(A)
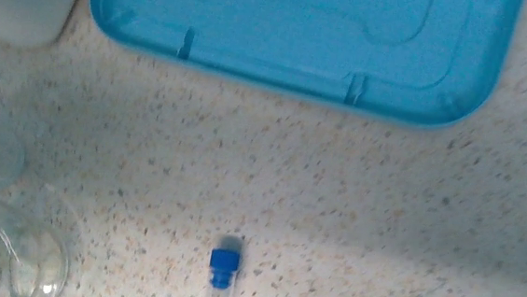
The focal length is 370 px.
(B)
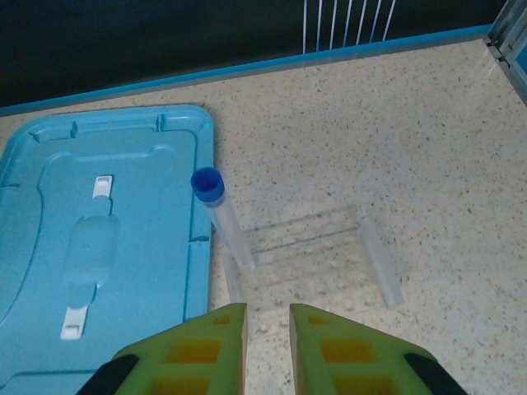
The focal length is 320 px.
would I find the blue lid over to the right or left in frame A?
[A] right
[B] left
[A] right
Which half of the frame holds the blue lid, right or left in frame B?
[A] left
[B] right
[A] left
